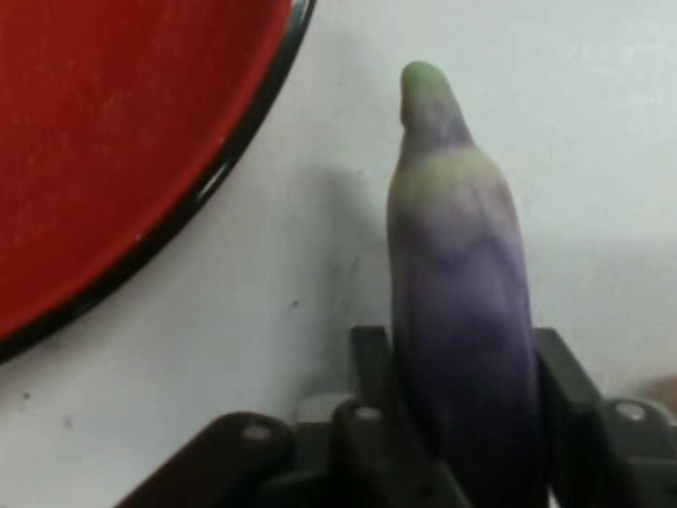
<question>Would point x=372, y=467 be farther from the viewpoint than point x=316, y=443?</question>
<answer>No</answer>
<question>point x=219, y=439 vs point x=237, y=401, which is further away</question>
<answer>Point x=237, y=401</answer>
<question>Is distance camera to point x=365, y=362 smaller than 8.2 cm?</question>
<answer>No</answer>
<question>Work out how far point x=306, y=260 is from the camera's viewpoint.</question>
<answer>22.9 cm</answer>
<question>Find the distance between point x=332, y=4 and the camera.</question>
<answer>23.7 cm</answer>
